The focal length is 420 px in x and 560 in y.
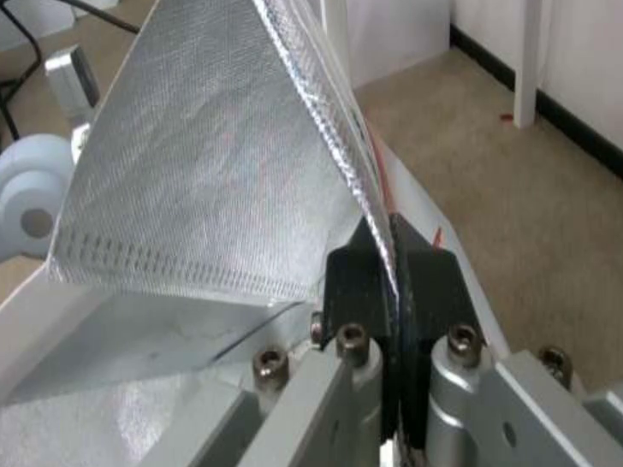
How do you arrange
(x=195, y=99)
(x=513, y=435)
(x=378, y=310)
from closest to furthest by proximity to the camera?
(x=513, y=435) → (x=378, y=310) → (x=195, y=99)

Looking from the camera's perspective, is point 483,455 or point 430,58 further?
point 430,58

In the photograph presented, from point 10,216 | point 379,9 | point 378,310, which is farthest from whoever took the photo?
point 379,9

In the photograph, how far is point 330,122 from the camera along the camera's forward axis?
11.6 centimetres

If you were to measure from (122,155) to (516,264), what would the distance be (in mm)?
840

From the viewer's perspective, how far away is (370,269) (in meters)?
0.112

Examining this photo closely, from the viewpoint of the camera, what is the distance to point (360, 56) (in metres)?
1.377

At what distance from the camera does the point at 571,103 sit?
3.278ft

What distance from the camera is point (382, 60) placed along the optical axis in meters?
1.412

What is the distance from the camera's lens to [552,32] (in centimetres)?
99.5

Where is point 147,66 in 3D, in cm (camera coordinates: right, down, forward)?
(-5.7, -4.4, 14.9)

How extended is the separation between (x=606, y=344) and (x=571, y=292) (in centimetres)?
9.8

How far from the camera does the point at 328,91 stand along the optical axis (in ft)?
0.396

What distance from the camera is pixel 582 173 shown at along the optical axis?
0.934 m

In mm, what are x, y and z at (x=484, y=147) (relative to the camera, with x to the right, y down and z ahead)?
(470, -174, 1079)

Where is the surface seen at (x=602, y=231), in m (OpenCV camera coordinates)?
(0.621, -0.003, 0.826)

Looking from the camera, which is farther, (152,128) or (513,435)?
(152,128)

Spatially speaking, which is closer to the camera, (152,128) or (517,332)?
(152,128)

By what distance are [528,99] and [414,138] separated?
315mm

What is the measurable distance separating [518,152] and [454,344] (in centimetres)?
109.2

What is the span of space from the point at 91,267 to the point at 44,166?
11.55 inches

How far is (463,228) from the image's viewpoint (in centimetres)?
92.3
